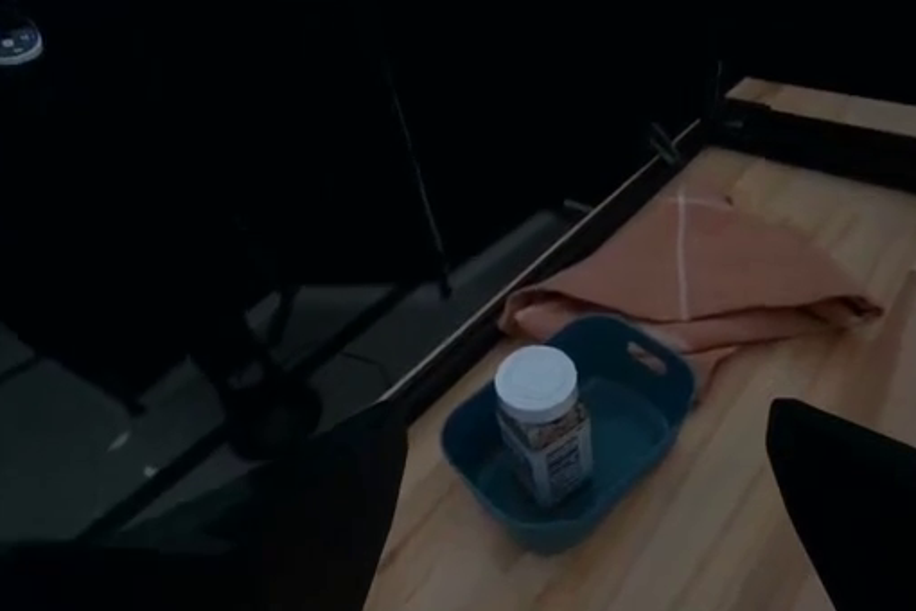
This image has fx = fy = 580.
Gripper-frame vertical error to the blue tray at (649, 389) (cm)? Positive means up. -12.5
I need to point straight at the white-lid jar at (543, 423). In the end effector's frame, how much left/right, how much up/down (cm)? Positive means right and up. [-0.8, -9.8]
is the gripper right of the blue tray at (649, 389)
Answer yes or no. No.
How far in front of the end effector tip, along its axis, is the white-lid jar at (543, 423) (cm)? 17.8
